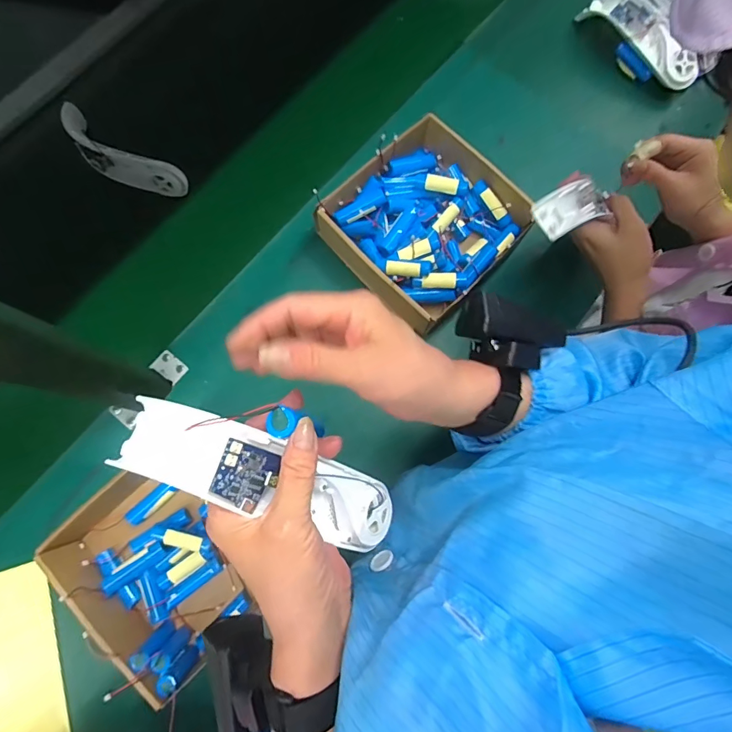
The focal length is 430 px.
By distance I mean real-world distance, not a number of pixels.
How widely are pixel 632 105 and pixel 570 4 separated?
0.170 meters

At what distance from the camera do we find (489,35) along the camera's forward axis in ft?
1.912

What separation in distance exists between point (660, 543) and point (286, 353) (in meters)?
0.191

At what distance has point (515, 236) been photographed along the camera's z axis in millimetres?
509

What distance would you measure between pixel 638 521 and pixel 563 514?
0.102 feet

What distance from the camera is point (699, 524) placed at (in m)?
0.167

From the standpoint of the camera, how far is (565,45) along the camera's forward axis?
582mm

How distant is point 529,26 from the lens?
1.915 feet

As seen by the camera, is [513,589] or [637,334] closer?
[513,589]

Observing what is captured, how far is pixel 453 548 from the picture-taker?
0.243 metres

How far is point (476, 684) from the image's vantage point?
17.7 cm

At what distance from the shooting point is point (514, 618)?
19.2 cm

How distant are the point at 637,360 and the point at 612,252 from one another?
17.2cm

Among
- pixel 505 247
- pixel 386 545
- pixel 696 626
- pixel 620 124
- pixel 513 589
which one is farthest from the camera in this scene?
pixel 620 124

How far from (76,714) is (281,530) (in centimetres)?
44.5

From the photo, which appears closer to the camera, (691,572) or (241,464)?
(691,572)

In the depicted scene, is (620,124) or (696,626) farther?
(620,124)

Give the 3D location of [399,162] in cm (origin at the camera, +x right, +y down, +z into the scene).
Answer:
(4.3, -26.1, 54.6)

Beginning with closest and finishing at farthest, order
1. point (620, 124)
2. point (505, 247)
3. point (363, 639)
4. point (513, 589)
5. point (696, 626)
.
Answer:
point (696, 626) < point (513, 589) < point (363, 639) < point (505, 247) < point (620, 124)

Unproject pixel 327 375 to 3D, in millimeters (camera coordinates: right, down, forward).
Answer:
(-21, 5, 233)

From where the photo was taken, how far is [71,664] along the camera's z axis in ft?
1.504

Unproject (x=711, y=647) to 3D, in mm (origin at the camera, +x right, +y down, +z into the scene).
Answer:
(128, 104, 158)

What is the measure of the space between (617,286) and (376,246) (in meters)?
0.267
